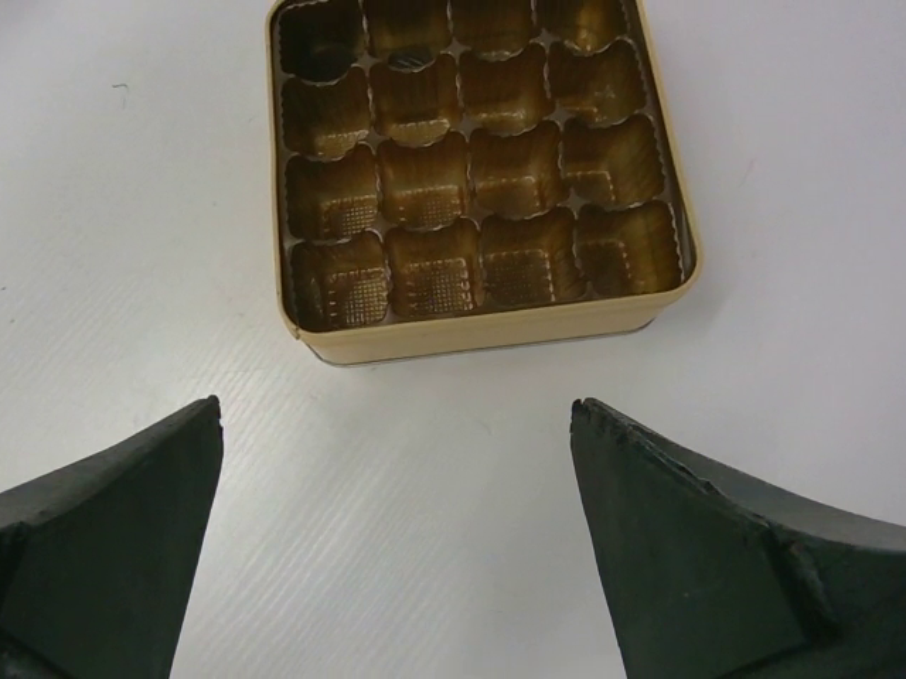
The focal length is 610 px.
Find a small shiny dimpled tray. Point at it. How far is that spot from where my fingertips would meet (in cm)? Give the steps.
Where the fingertips would meet: pixel (393, 410), depth ≈ 15.0 cm
Small shiny dimpled tray: pixel (555, 190), depth ≈ 29.6 cm
Ahead = object depth - fingertip depth = 29.6 - 15.0 = 14.6 cm
Right of the fingertips ≈ 7.7 cm
Down from the fingertips ≈ -9.0 cm
Total distance = √(ahead² + right² + down²) = √(14.6² + 7.7² + (-9.0)²) = 18.8 cm
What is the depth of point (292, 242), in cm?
27.4
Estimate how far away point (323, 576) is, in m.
0.292
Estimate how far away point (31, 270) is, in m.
0.340
